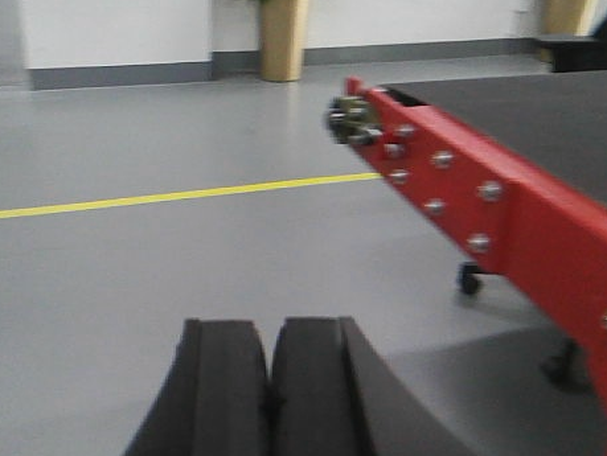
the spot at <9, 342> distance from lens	1.61m
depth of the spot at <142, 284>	1.87m
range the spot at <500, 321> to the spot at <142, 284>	0.99m
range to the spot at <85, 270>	1.92m
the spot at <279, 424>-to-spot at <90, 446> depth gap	1.23m
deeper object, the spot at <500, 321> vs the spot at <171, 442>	the spot at <500, 321>
